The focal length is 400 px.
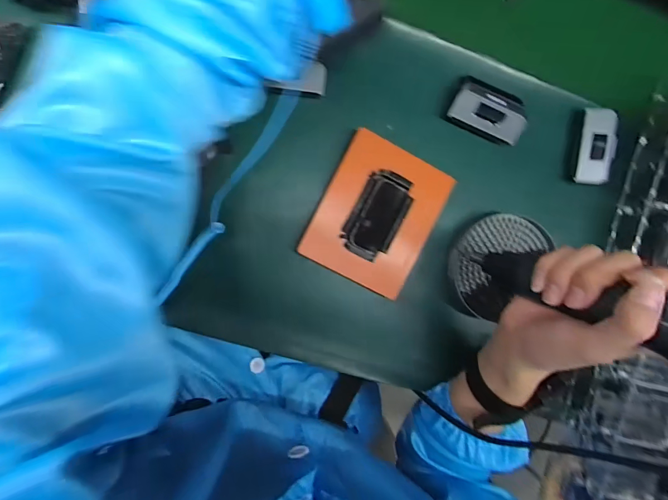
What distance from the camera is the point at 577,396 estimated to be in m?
0.43

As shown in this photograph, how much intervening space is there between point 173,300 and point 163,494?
0.596 feet

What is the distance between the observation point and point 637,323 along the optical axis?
0.24 meters

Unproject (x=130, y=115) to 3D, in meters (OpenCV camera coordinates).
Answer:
(-0.109, -0.072, 0.217)

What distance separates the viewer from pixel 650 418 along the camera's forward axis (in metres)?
0.41

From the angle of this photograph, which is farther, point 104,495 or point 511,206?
point 511,206

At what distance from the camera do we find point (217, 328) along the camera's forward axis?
390 millimetres

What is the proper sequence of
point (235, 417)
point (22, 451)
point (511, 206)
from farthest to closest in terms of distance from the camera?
1. point (511, 206)
2. point (235, 417)
3. point (22, 451)

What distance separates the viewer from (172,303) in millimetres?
382

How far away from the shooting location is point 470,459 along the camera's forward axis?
1.270 ft

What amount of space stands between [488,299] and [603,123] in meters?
0.21

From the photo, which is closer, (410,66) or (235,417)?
(235,417)

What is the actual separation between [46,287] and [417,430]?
1.252 feet

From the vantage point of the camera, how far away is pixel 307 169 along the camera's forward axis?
0.39m

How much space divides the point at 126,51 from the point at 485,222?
0.35 meters

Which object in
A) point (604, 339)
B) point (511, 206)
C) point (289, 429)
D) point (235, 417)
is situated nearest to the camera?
point (604, 339)

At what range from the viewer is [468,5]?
0.53 meters

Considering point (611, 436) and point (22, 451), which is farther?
point (611, 436)

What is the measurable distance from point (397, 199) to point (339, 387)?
0.28m

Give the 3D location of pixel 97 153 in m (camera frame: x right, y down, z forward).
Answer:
(-0.120, -0.049, 0.205)

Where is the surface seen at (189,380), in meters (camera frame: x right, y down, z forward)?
(-0.179, 0.162, 0.500)

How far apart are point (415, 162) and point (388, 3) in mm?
369

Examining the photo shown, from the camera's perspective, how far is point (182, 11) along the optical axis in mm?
219
